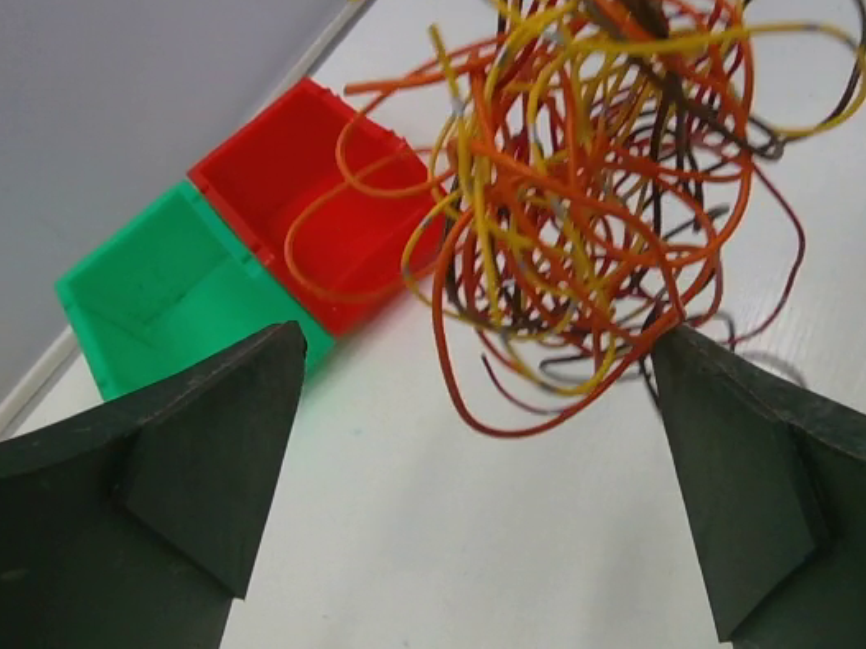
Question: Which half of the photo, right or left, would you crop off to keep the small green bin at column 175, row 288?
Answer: right

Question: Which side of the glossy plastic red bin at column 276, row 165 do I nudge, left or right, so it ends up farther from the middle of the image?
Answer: right

